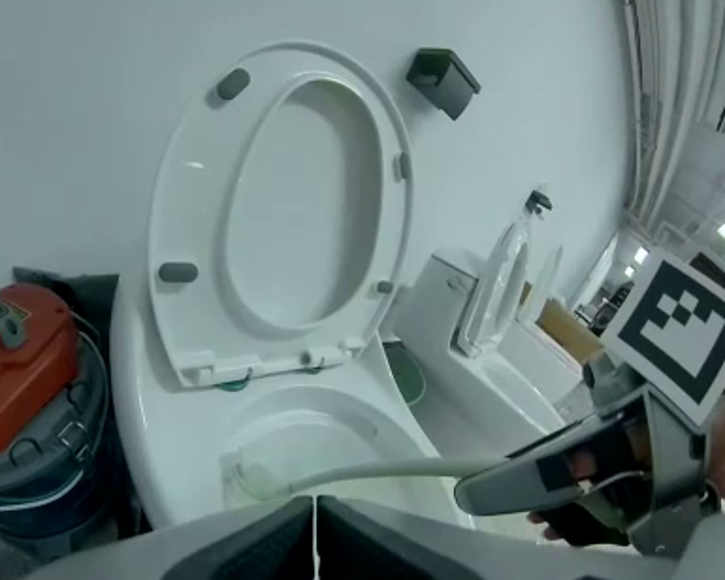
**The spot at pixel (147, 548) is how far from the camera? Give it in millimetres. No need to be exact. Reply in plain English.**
The range from the camera to the spot at pixel (147, 548) is 41 mm.

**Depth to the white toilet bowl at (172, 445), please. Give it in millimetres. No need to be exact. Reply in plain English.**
The depth of the white toilet bowl at (172, 445) is 219 mm.

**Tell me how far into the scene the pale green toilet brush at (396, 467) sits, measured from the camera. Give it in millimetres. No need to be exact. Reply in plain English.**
From the lens, the pale green toilet brush at (396, 467) is about 195 mm away.

